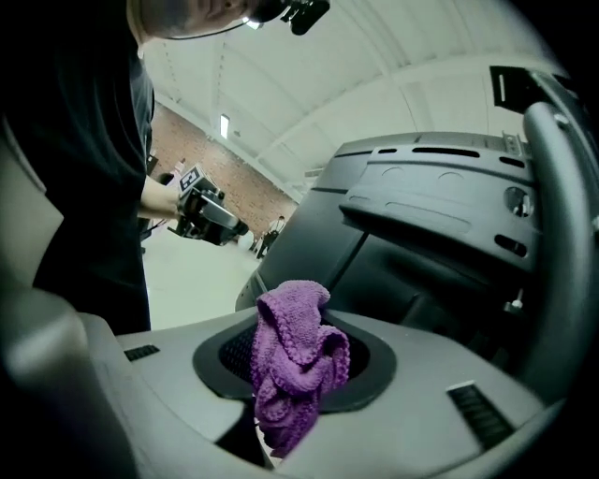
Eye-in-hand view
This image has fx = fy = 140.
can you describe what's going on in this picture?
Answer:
it's a fisheye view from a gripper with a crumpled purple cloth in front of it. a person in dark clothes stands on the left with a black device at their hand, and a big dark grey piece of equipment is on the right. behind them there's a brick wall and a pale, curved ceiling.
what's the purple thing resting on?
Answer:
the purple cloth is draped over the dark oval piece of the gripper.
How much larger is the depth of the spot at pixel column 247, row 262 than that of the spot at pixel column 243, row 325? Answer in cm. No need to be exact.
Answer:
382
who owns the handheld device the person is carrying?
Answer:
i can't tell who owns it from a photo.
